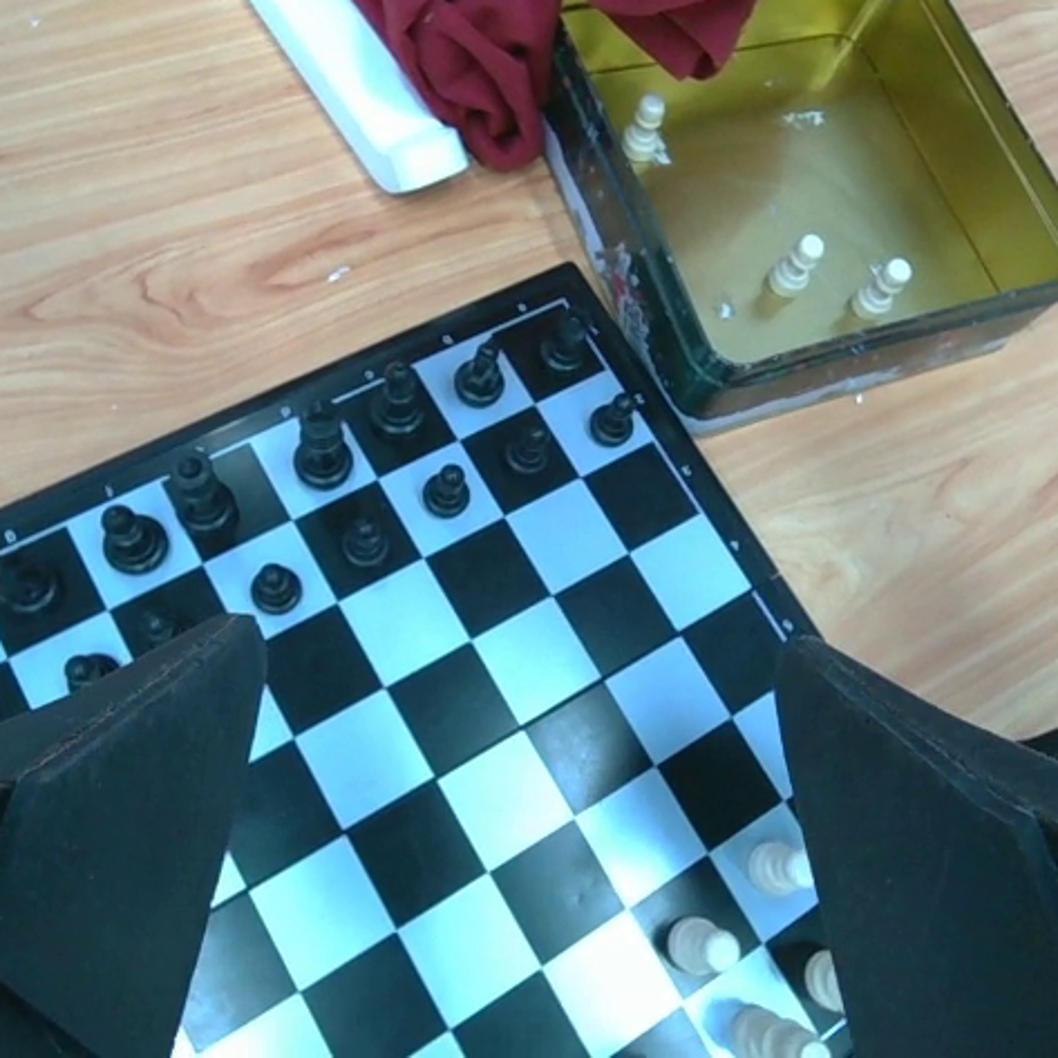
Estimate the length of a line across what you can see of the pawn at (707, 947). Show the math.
Physical size ≈ 2.1 cm
Edge pixels: (667, 947), (739, 947)
Size in pixels = 739 - 667 = 72 px
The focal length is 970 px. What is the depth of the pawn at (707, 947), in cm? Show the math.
Depth = focal length · physical size / size in pixels = 970 · 2.1 / 72 = 28.3 cm
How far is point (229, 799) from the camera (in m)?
0.14
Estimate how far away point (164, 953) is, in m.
0.11
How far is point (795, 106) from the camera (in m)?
0.43
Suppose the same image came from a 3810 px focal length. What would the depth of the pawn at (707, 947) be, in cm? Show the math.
Depth = focal length · physical size / size in pixels = 3810 · 2.1 / 72 = 111.1 cm
